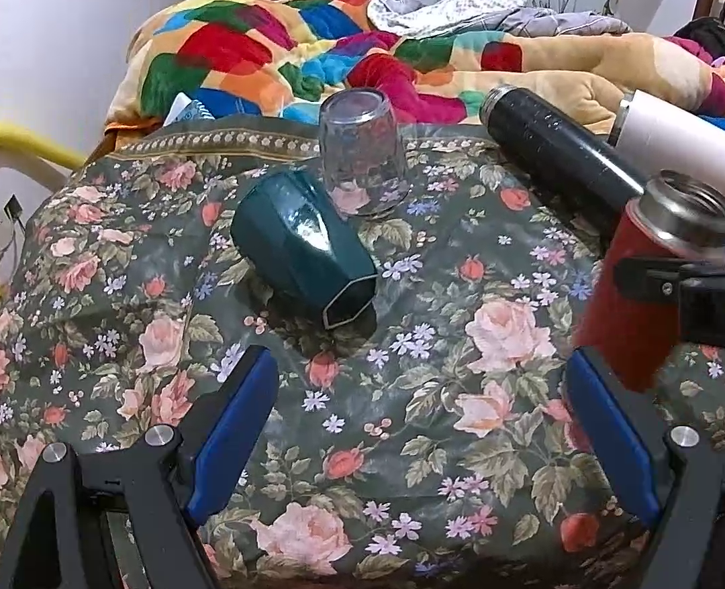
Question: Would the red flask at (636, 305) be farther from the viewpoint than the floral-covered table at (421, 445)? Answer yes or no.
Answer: No

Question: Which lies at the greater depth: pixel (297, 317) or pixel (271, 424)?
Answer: Pixel (297, 317)

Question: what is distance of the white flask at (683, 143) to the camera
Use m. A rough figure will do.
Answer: 0.26 meters

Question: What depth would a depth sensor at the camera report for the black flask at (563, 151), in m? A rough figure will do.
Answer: 0.28 meters

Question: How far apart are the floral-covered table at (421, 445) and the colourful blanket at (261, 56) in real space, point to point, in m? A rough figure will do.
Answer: 0.69 meters

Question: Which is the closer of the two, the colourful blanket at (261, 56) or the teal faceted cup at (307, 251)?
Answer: The teal faceted cup

